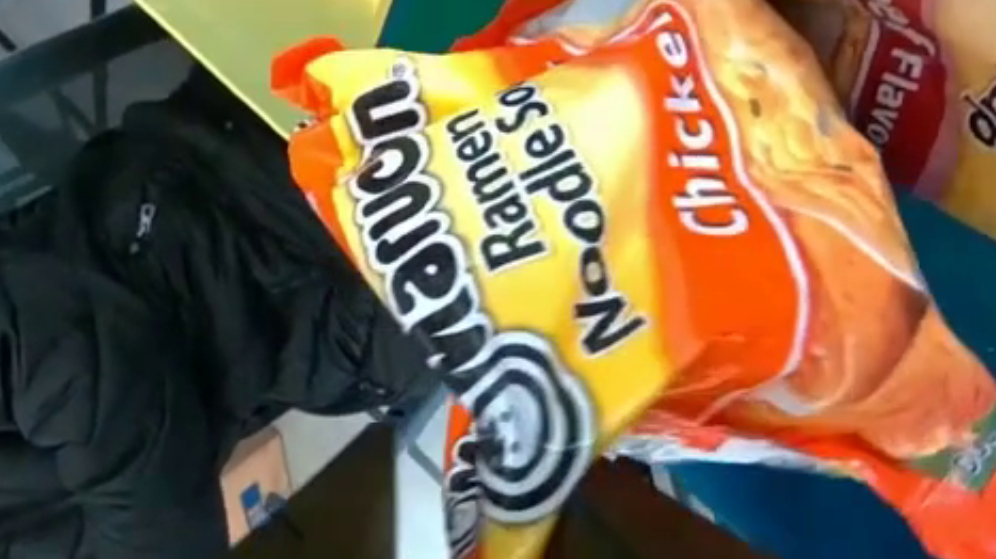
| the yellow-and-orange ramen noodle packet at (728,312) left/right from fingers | Right: 0.029 meters |
